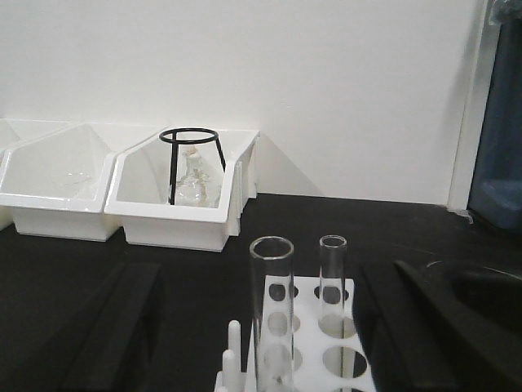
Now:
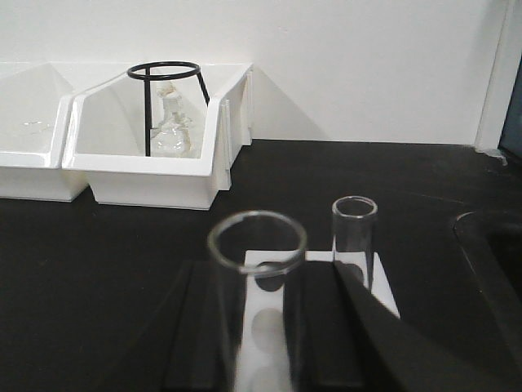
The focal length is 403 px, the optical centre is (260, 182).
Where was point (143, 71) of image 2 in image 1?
[170, 135]
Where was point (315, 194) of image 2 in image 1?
[310, 242]
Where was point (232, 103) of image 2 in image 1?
[244, 163]
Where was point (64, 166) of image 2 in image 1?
[105, 211]
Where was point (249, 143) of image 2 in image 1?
[254, 196]
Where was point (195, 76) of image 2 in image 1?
[214, 141]
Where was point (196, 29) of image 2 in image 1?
[215, 102]
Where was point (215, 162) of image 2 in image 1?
[229, 211]
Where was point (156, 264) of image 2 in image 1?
[179, 293]
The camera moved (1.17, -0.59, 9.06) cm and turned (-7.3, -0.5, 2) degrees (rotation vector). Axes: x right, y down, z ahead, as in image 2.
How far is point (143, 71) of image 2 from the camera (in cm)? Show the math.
In image 1: (170, 135)
Lens distortion: small
With the camera's turn undone = (170, 135) rotated by (7.3, 0.5, -2) degrees = (169, 85)
Parallax in x = 169 − 143 = 26 px
Pixels from centre = 169 − 260 = -91 px
Depth = (focal length × move right − pixels from centre × move ahead) / parallax = (403 × 1.17 − (-91) × 9.06) / 26 = (471.51 − (-824.46)) / 26 = 1295.97 / 26 = 49.8 cm
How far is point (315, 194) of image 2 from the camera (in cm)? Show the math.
In image 1: (310, 242)
Lens distortion: small
With the camera's turn undone = (310, 242) rotated by (7.3, 0.5, -2) degrees = (314, 188)
Parallax in y = 188 − 194 = -6 px, too small to triangulate
Estimated depth ≈ 45.2 cm
